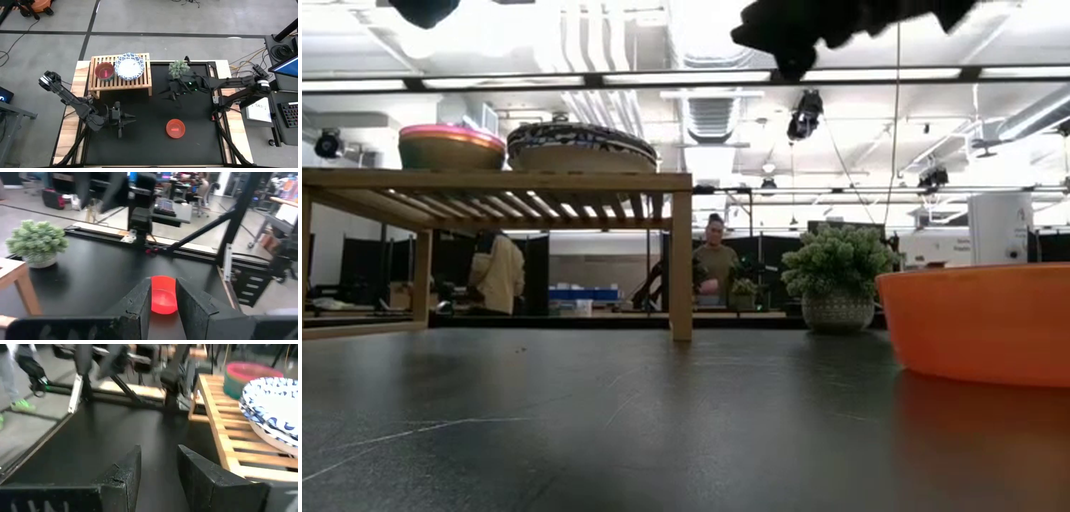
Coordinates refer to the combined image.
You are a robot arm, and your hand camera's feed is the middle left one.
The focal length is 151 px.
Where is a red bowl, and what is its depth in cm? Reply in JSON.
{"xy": [162, 294], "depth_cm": 46.3}
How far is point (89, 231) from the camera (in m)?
0.773
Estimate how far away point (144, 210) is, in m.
0.625
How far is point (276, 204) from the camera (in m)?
3.322
